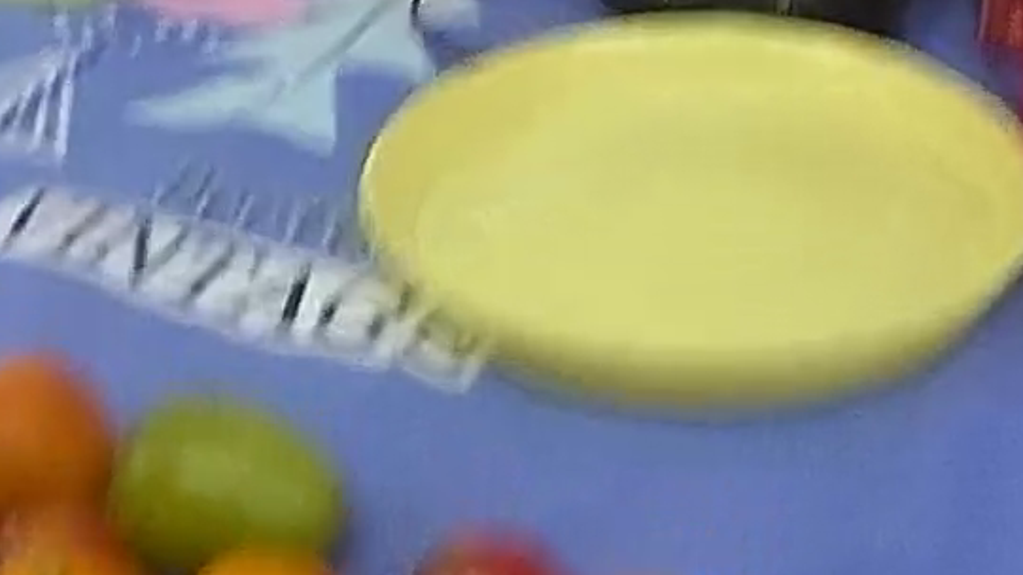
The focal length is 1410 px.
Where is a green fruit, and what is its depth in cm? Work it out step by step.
Pixel: (212, 471)
Endpoints: (111, 498), (332, 466)
Size in pixels = √((332 - 111)² + (498 - 466)²) = 223 px
True size ≈ 4.5 cm
Depth = focal length × true size / size in pixels = 1410 × 4.5 / 223 = 28.5 cm
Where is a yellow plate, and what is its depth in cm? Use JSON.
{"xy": [664, 207], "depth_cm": 39.8}
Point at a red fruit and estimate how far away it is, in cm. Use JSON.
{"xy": [475, 566], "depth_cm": 24.2}
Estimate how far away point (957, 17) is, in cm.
51.2
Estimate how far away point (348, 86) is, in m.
0.48
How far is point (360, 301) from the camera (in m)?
0.37
